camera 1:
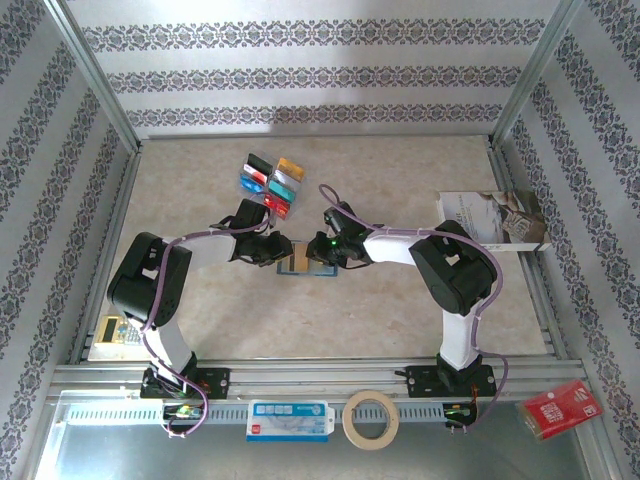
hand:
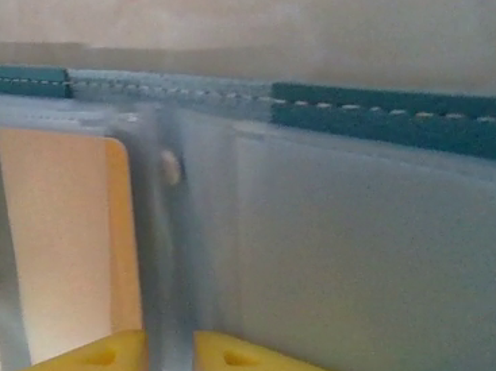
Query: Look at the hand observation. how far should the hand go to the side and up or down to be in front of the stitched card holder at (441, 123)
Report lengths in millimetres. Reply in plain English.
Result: The move is 31 mm right and 49 mm up.
